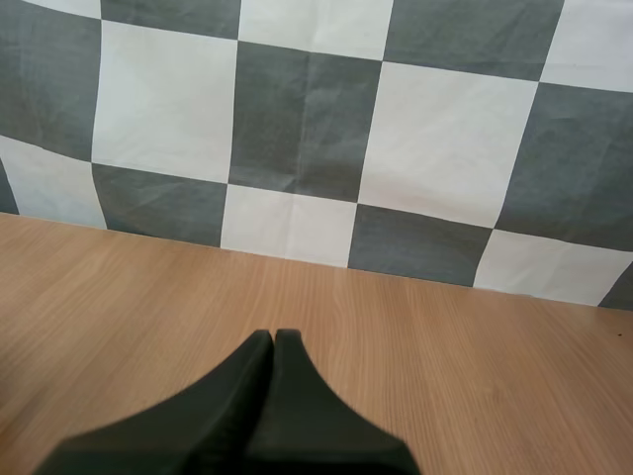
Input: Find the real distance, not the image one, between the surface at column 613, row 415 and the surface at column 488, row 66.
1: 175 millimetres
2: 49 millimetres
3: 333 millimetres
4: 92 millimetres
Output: 3: 333 millimetres
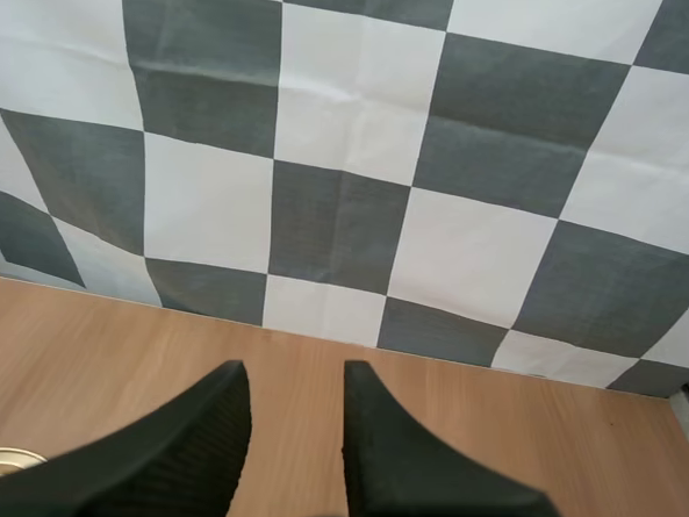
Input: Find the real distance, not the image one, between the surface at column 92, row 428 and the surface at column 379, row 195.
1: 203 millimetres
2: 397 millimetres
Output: 2: 397 millimetres
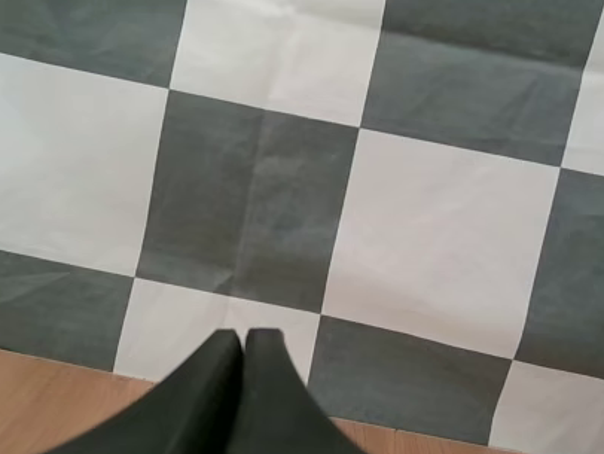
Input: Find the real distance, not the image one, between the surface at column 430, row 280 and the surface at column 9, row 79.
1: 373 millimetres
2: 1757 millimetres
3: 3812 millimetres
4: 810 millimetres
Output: 1: 373 millimetres
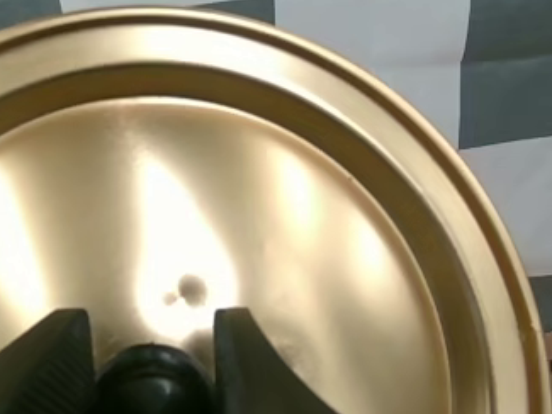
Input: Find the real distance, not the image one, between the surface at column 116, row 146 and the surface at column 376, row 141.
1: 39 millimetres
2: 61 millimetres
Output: 2: 61 millimetres
